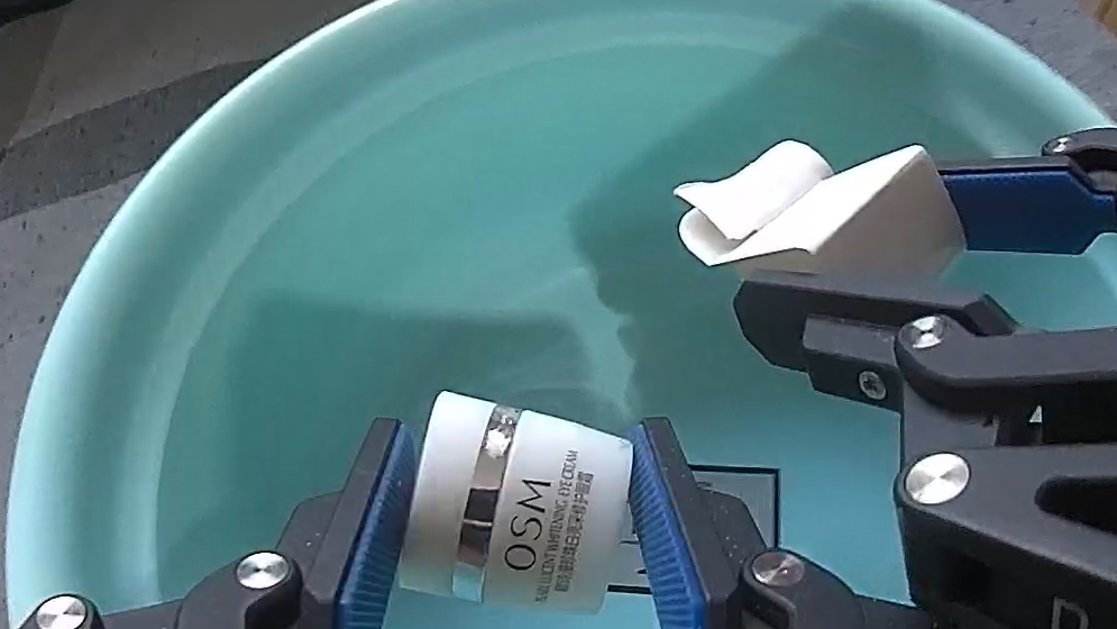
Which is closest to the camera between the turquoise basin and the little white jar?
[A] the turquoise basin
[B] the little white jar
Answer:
B
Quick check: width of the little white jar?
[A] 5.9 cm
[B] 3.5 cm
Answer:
B
